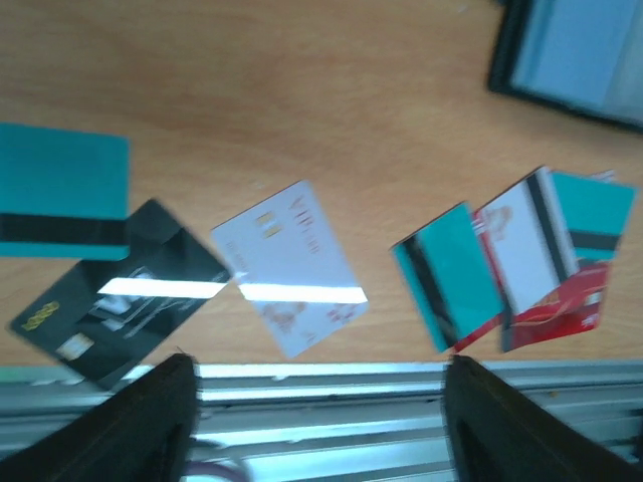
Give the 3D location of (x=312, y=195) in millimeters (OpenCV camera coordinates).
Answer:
(-3, -22, 199)

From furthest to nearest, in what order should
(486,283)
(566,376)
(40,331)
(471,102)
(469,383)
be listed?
(566,376) > (486,283) > (471,102) > (40,331) > (469,383)

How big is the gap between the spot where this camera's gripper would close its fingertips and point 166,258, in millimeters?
116

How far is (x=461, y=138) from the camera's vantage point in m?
0.218

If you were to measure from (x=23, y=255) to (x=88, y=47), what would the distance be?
0.090 meters

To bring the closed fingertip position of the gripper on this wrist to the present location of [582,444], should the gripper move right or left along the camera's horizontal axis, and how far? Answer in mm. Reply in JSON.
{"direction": "right", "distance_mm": 38}

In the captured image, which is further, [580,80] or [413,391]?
[413,391]

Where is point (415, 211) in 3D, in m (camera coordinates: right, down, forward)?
(0.055, -0.015, 0.221)

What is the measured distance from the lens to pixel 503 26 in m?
0.206

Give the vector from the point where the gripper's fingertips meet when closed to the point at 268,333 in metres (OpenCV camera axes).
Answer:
(-0.027, 0.017, 0.115)

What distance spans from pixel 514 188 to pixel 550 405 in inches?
7.38

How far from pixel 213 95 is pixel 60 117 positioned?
0.061 meters

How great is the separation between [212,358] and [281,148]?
11.4 cm

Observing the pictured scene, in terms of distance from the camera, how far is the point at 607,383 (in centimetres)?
32.5

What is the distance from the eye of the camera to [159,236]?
0.180 m

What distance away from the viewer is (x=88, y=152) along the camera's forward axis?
16.2 centimetres

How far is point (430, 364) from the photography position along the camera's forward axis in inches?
10.04

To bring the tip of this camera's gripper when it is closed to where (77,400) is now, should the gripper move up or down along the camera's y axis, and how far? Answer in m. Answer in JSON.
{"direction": "down", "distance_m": 0.044}

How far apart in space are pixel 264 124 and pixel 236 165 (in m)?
0.023

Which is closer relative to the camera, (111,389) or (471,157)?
(111,389)

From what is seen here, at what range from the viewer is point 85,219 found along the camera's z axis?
0.551ft

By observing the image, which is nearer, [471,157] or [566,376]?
[471,157]

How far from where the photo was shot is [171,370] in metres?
0.082

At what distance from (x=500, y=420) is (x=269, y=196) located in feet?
0.483

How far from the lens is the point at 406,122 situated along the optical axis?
205 mm

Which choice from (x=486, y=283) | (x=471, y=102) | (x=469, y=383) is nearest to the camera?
(x=469, y=383)

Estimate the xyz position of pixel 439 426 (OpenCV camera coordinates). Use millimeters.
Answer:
(84, 131, 271)
